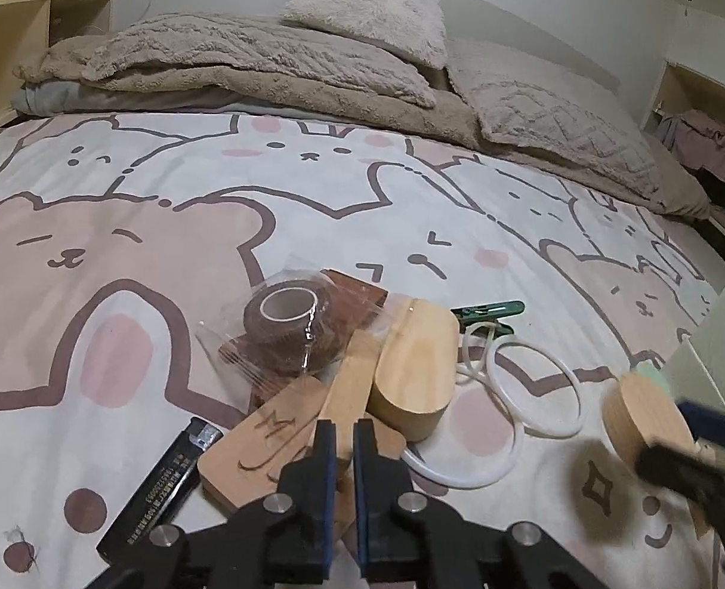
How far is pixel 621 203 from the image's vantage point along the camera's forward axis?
68.9 cm

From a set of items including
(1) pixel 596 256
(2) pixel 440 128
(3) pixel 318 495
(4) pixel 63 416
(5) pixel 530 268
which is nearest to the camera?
(3) pixel 318 495

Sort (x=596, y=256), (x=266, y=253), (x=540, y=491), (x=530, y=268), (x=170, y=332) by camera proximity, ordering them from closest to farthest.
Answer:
(x=540, y=491) < (x=170, y=332) < (x=266, y=253) < (x=530, y=268) < (x=596, y=256)

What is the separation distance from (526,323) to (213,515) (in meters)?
0.243

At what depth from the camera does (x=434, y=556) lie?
0.180ft

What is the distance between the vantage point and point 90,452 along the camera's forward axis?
119 millimetres

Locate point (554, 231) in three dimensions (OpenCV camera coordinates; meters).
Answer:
(0.252, -0.088, 0.435)

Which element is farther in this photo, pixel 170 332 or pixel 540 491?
pixel 170 332

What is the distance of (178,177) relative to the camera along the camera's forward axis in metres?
0.332

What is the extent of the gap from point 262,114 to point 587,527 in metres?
0.681

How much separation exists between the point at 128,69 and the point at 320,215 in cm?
51.3

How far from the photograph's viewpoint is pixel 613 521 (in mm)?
142

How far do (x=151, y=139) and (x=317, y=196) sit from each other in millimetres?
260

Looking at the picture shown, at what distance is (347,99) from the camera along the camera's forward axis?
0.592 metres

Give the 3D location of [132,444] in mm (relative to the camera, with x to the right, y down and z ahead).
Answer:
(-103, 64, 131)

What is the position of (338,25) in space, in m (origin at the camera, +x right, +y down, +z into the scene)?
(-0.041, -0.576, 0.627)

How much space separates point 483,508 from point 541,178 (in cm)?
65.3

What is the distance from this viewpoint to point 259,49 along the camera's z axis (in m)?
0.531

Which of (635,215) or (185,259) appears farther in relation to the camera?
(635,215)

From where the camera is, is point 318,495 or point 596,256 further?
point 596,256

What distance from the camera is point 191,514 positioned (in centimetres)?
11.7

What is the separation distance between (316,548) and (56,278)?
252 mm

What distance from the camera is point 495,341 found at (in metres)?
0.231
